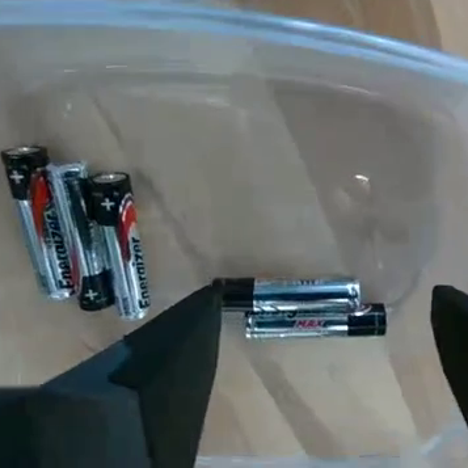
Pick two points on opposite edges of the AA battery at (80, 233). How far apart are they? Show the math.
True size ≈ 4.2 cm
Opposite edges: (65, 164), (98, 310)
Apparent size = √((98 − 65)² + (310 − 164)²) = 150 px
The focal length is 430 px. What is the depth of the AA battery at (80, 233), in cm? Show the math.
Distance = focal length × true size ÷ apparent size = 430 × 4.2 ÷ 150 = 12.0 cm
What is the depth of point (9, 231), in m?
0.123
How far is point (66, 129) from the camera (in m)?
0.112
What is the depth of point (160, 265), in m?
0.129
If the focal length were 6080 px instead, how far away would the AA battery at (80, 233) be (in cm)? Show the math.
Distance = focal length × true size ÷ apparent size = 6080 × 4.2 ÷ 150 = 170.2 cm
